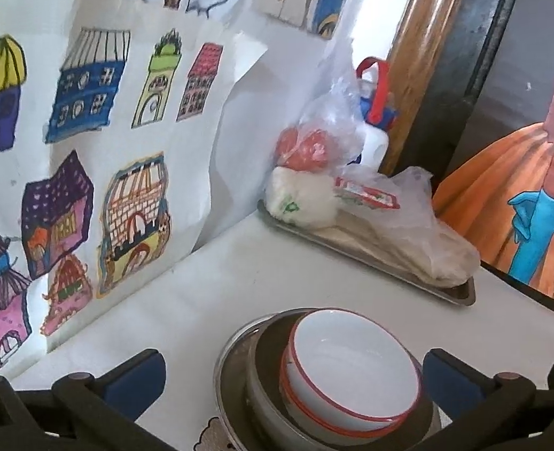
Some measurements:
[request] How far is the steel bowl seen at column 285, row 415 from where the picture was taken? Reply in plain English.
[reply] In this image, the depth of the steel bowl seen at column 285, row 415 is roughly 20.3 centimetres.
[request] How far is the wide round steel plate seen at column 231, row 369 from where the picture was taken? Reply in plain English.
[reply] In this image, the depth of the wide round steel plate seen at column 231, row 369 is roughly 25.1 centimetres.
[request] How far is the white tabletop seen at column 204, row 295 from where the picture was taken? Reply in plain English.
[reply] In this image, the depth of the white tabletop seen at column 204, row 295 is roughly 35.5 centimetres.
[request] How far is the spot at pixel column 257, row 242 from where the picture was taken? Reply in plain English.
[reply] In this image, the depth of the spot at pixel column 257, row 242 is roughly 46.4 centimetres.
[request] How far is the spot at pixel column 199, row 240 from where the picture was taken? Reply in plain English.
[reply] In this image, the depth of the spot at pixel column 199, row 240 is roughly 42.3 centimetres.
